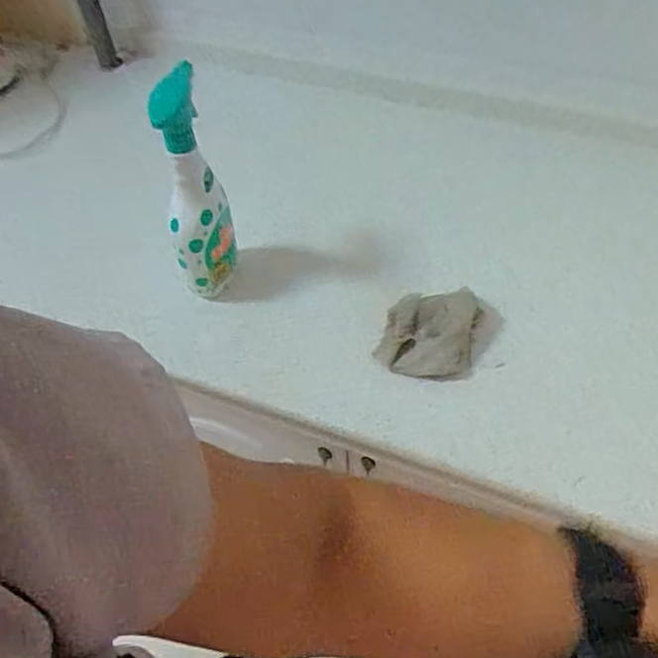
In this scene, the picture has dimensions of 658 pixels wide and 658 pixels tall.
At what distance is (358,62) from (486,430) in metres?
0.58

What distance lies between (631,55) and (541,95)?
0.12 meters

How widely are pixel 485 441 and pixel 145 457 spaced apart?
48.5 cm

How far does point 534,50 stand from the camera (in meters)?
0.86

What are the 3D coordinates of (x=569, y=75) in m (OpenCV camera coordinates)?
(0.337, -0.355, 0.898)

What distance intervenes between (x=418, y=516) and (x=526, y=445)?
1.274 feet

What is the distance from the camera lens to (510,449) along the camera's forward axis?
665mm

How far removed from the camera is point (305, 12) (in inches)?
33.44

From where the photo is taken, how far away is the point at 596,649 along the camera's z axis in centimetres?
28.9

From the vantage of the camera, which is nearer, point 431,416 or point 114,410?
point 114,410

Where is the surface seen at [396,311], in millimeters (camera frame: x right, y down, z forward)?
(73, -19, 689)

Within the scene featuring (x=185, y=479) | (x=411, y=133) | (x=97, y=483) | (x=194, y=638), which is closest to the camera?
(x=97, y=483)

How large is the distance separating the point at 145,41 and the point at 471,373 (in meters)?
0.79

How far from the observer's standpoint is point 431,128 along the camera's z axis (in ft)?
3.41

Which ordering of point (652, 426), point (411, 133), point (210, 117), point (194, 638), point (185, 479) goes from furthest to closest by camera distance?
point (210, 117)
point (411, 133)
point (652, 426)
point (194, 638)
point (185, 479)

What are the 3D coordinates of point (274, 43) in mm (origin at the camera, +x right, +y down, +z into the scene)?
(-82, -425, 952)

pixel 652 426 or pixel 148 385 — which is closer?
pixel 148 385

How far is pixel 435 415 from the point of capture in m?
0.67

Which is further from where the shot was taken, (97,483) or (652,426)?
(652,426)

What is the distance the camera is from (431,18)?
0.83 m

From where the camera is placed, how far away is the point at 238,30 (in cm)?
95.4

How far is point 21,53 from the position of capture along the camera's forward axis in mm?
1065

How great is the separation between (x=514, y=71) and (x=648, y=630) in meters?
0.80
